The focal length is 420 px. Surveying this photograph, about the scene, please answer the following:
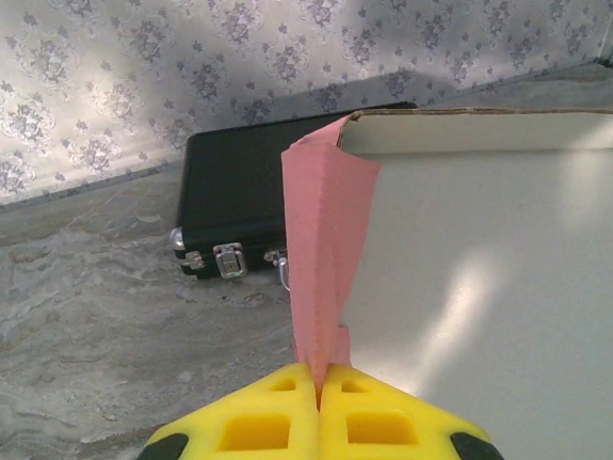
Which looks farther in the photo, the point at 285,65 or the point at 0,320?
the point at 285,65

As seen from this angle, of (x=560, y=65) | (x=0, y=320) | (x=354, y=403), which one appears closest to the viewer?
(x=354, y=403)

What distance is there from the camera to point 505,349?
0.133m

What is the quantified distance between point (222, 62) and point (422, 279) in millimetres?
528

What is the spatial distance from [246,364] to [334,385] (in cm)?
28.9

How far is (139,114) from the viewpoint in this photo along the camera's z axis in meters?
0.571

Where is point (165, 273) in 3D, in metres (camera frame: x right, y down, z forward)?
(-0.148, 0.046, 0.441)

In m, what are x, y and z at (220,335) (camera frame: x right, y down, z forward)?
(-0.077, 0.095, 0.375)

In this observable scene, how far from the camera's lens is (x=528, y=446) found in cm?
14.5

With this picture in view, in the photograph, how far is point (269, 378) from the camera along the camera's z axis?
0.273 ft

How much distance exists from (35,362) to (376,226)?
1.284ft

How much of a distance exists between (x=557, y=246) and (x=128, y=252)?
443 mm

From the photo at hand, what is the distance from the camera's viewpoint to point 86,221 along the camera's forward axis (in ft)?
1.730

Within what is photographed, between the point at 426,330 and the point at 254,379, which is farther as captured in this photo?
the point at 254,379

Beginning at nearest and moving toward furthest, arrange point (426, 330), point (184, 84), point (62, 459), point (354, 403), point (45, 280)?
point (354, 403), point (426, 330), point (62, 459), point (45, 280), point (184, 84)

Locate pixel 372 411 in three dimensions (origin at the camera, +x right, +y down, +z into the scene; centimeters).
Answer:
(1.1, 3.1, 7.0)

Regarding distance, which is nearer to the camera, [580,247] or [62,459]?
[580,247]

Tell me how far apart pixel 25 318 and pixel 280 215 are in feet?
0.911

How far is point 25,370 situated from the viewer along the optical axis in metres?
0.368

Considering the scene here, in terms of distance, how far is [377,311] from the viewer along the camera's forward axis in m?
0.115

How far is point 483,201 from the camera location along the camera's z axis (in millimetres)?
117

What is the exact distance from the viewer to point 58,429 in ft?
1.064

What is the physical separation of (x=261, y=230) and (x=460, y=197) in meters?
0.285
